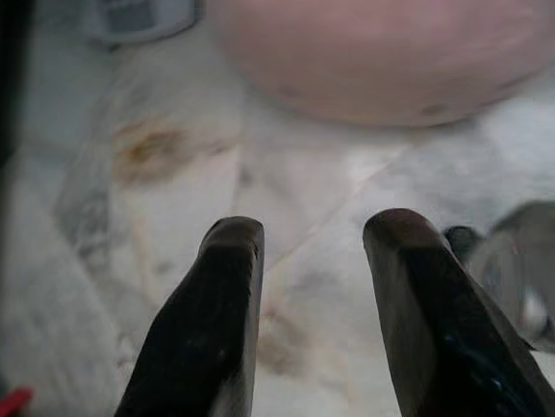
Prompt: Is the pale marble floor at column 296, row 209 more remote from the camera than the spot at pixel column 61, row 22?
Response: no

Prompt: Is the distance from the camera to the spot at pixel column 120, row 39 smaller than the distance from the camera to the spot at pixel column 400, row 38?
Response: no

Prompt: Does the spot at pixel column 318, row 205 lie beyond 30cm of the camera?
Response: yes

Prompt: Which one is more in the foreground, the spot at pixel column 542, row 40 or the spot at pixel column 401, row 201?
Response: spot at pixel column 542, row 40

